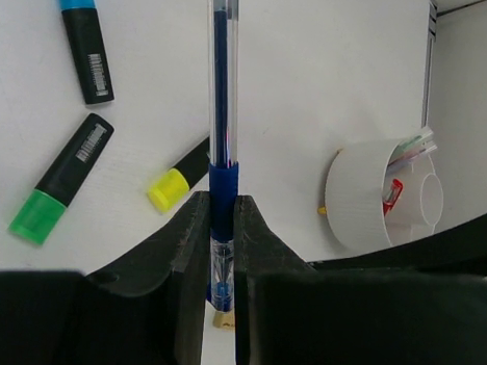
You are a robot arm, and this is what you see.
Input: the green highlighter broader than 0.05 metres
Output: nope
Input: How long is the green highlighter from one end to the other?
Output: Estimated 0.104 metres.
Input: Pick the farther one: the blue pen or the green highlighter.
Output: The green highlighter is more distant.
